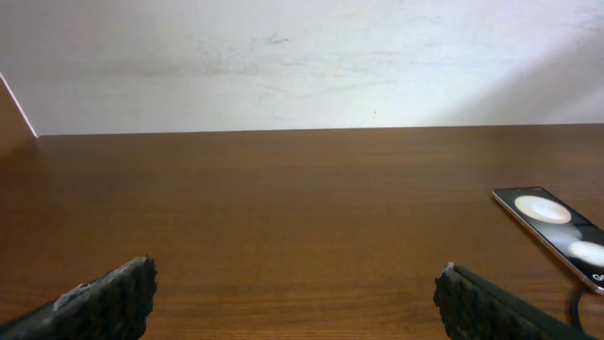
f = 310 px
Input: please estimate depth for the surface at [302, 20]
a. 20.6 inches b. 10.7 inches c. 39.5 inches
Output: a
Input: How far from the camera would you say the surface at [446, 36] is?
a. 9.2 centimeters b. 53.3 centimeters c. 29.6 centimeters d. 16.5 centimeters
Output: b
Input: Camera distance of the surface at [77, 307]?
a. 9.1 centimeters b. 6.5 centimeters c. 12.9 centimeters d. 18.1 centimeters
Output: b
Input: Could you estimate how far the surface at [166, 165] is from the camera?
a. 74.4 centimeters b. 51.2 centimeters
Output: b
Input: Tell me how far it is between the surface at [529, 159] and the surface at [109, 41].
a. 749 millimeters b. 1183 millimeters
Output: a
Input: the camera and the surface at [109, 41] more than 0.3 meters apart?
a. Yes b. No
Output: a
